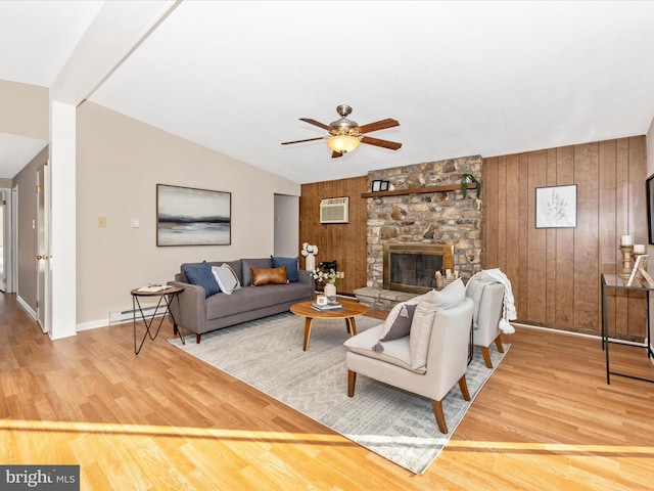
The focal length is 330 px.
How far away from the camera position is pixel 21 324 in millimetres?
4414

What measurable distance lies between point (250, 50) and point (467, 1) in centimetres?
176

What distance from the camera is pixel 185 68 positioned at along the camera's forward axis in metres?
3.25

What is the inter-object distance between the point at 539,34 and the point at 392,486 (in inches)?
120

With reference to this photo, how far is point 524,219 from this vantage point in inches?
177

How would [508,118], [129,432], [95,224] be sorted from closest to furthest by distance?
[129,432] < [508,118] < [95,224]

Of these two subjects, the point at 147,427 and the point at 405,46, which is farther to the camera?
the point at 405,46

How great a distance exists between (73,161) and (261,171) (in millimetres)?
3018

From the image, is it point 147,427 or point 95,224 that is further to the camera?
point 95,224

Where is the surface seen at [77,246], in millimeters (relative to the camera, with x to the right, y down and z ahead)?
(-3152, 6, 4125)

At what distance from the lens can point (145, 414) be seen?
89.2 inches

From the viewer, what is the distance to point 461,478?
67.2 inches

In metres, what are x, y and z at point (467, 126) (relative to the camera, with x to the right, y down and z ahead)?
(1.69, -1.43, 3.94)

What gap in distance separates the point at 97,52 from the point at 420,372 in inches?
142

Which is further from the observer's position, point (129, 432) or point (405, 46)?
point (405, 46)

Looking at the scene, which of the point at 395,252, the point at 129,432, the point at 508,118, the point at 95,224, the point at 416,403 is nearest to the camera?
the point at 129,432

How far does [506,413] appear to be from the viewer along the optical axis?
232 cm

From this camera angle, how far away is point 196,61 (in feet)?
10.3

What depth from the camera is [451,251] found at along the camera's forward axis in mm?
4984

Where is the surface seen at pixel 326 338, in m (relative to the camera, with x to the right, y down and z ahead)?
(-0.01, 1.10, 3.90)

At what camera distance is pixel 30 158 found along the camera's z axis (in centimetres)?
474

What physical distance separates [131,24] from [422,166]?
13.7 feet

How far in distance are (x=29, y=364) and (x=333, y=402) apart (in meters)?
2.94
